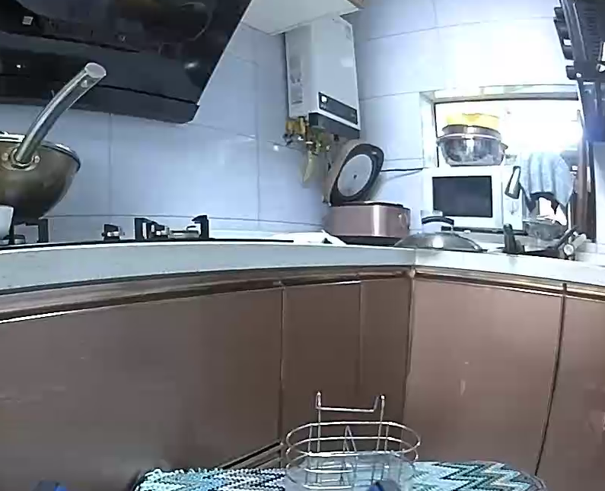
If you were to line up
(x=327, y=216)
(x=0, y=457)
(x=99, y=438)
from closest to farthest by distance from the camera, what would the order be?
1. (x=0, y=457)
2. (x=99, y=438)
3. (x=327, y=216)

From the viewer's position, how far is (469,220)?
1.733 meters

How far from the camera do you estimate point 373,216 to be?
5.651 feet

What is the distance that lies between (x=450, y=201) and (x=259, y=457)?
1326mm

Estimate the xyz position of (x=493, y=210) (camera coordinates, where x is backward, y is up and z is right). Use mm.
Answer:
(-1668, 161, 720)

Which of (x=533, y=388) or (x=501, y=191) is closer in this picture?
(x=533, y=388)

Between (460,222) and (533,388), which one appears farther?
(460,222)

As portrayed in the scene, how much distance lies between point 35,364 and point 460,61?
1.903 m

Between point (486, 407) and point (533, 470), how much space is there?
0.752 feet

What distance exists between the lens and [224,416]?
726mm

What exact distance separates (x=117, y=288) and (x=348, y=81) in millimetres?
1570

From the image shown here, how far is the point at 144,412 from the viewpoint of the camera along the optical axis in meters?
0.596

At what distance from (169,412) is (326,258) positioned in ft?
1.482

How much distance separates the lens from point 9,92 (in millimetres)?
890

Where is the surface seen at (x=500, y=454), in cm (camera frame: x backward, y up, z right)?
(-113.2, -54.0, 57.8)

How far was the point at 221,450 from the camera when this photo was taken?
718 mm

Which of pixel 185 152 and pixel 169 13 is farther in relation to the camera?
pixel 185 152

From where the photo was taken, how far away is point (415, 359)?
4.294 ft

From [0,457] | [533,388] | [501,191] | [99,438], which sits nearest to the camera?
[0,457]

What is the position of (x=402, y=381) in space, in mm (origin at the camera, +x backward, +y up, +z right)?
(-1298, -381, 298)

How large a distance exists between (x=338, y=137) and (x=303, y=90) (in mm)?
280

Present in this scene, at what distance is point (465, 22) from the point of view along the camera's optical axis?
1.773 metres

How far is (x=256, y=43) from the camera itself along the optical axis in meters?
1.658
